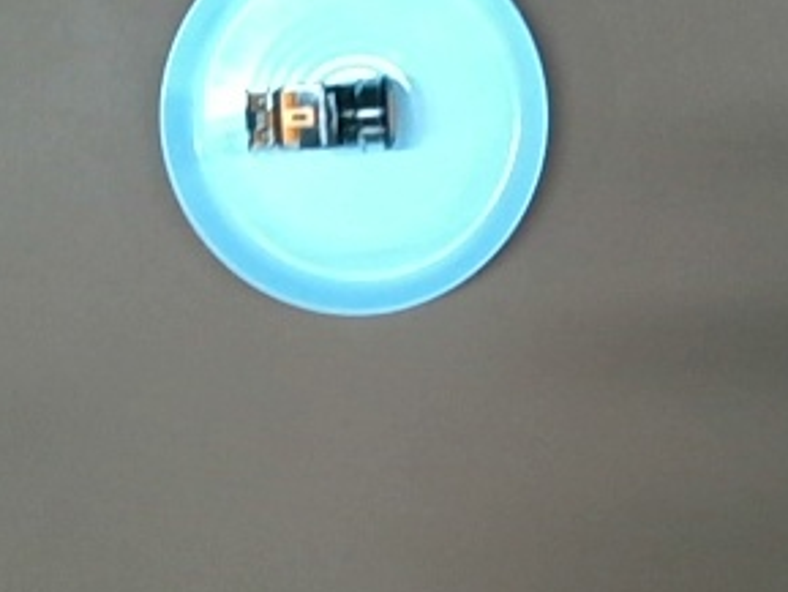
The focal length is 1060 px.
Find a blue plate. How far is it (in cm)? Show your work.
Pixel: (347, 230)
Opposite edges: (162, 117), (546, 117)
Span in pixels = 546 - 162 = 384 px
Actual span ≈ 18.4 cm
Distance = focal length × actual span / span in pixels = 1060 × 18.4 / 384 = 50.8 cm
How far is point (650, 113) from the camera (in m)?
0.504
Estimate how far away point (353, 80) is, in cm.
50.6
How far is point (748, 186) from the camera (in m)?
0.504
